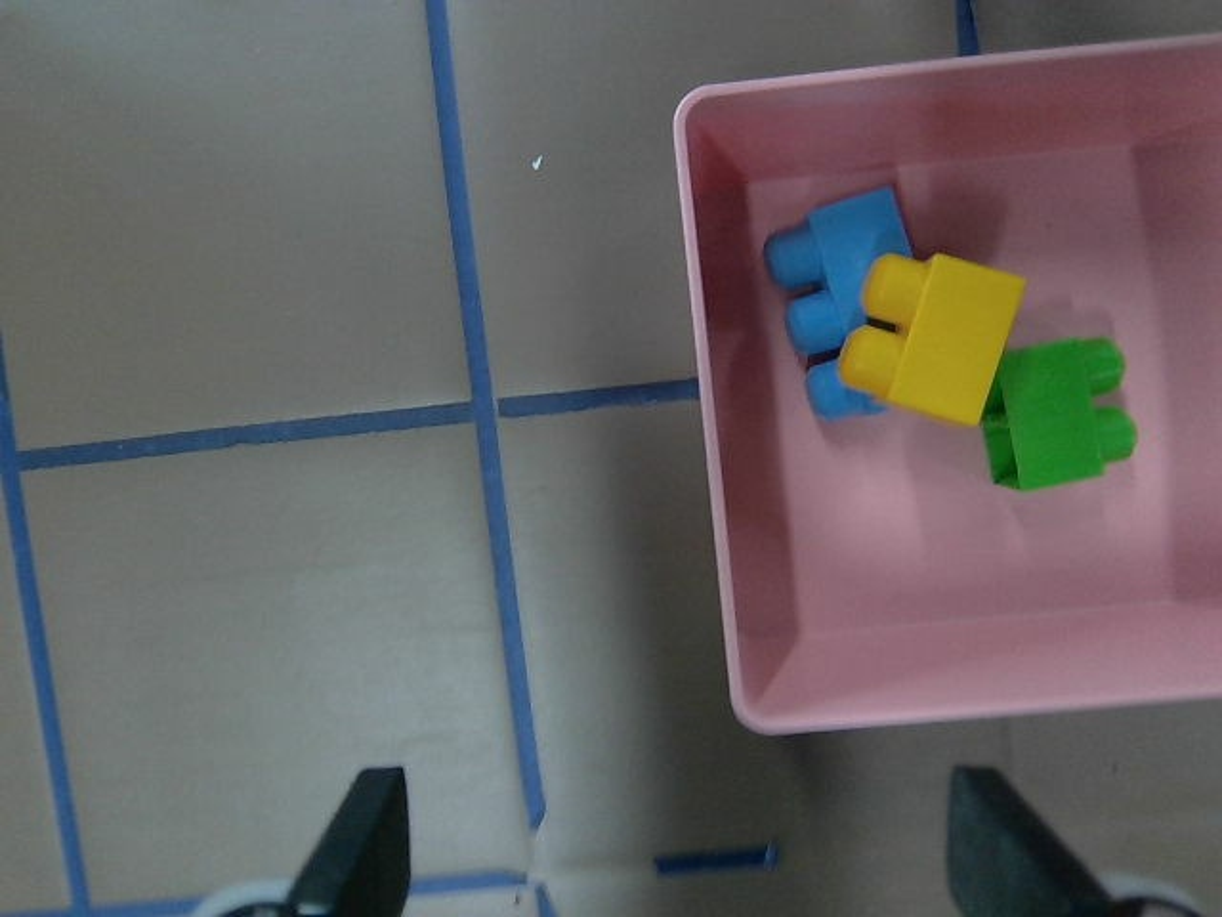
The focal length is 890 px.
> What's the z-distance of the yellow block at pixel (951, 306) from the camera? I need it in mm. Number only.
354
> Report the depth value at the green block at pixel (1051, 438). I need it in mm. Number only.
384
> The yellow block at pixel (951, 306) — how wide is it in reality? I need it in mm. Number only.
55
